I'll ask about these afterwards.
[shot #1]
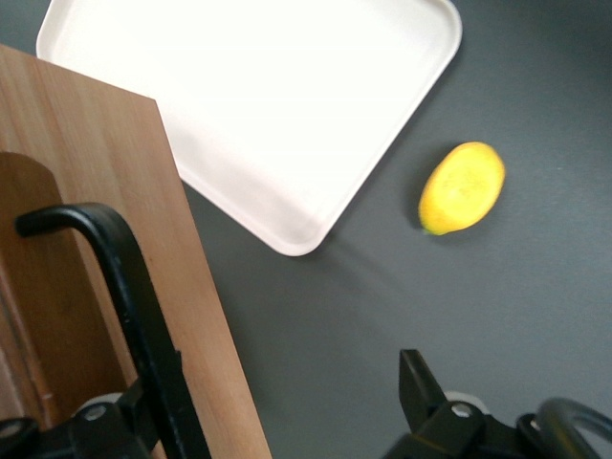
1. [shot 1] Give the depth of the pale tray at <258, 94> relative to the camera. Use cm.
~36.3 cm.
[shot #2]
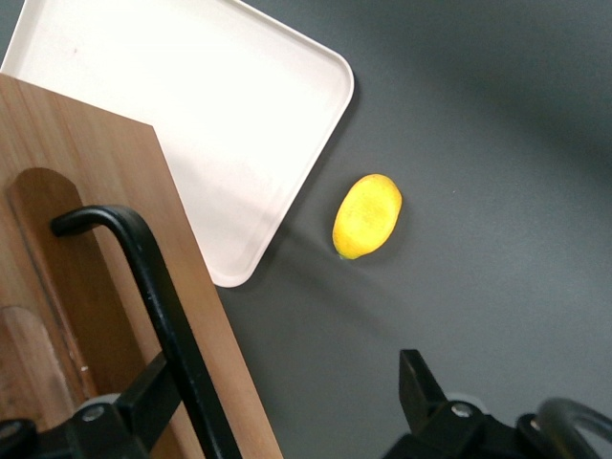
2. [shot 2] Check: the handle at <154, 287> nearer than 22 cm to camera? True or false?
True.
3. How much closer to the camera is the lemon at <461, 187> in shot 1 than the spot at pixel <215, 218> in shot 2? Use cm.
10.4 cm.
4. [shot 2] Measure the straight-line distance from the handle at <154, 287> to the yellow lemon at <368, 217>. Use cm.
~23.8 cm.
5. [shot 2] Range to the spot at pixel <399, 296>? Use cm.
~38.4 cm.
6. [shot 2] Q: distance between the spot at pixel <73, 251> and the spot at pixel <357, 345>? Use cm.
~31.0 cm.
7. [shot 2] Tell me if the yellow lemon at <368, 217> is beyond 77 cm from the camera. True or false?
False.
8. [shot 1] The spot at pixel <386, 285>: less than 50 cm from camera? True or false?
True.
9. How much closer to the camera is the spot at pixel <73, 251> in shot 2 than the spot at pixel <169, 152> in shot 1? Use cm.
7.7 cm.
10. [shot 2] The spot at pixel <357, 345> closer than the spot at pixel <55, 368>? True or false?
False.
